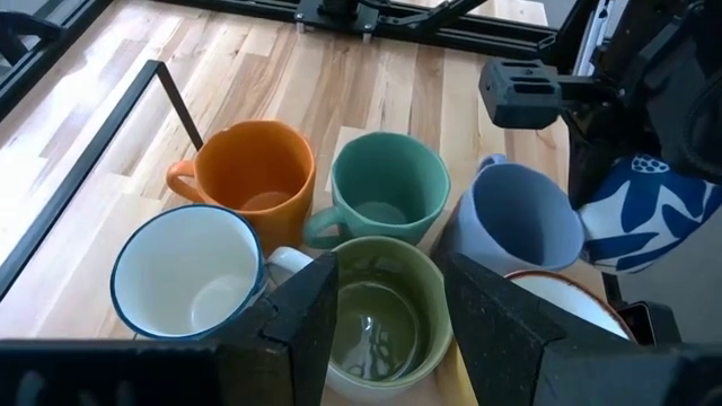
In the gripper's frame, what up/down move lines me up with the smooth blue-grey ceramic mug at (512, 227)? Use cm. Down 6.9cm
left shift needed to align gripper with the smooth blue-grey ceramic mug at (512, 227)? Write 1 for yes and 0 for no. 0
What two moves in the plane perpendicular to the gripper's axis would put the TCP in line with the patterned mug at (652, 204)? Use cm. Right 17.3cm / down 2.2cm
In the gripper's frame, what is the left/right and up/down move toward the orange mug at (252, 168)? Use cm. Left 10.6cm / down 2.1cm
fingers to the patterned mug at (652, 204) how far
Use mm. 212mm
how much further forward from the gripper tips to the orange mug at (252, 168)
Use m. 0.207m
